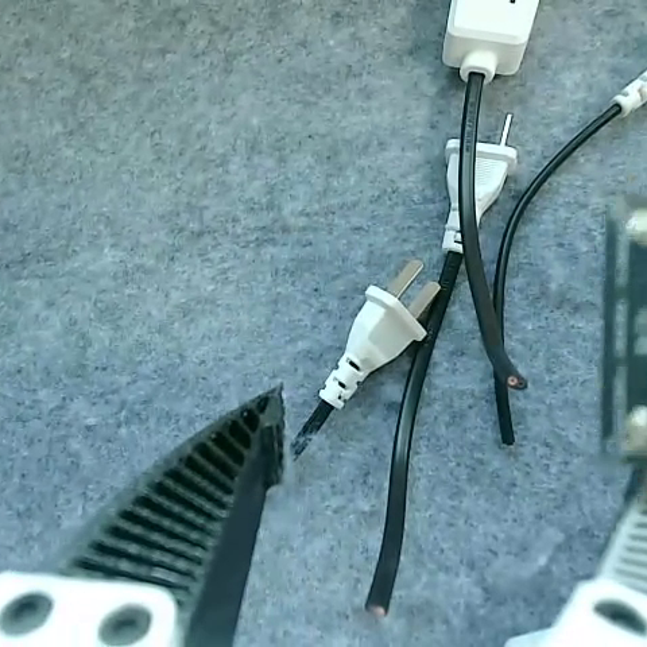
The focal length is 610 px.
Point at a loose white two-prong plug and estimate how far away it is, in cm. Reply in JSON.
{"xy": [384, 328], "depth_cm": 21.6}
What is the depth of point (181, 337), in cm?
24.0
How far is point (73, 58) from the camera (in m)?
0.298
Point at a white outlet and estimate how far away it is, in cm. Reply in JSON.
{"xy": [489, 27], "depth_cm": 24.4}
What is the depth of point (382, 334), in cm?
21.7
